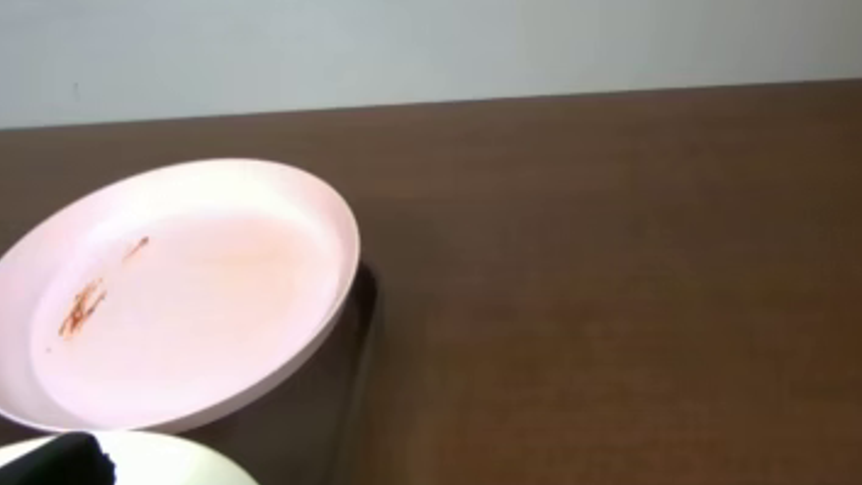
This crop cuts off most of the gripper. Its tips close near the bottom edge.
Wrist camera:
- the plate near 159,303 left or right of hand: left
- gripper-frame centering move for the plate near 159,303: left 17 centimetres, down 15 centimetres
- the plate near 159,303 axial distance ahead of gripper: 27 centimetres
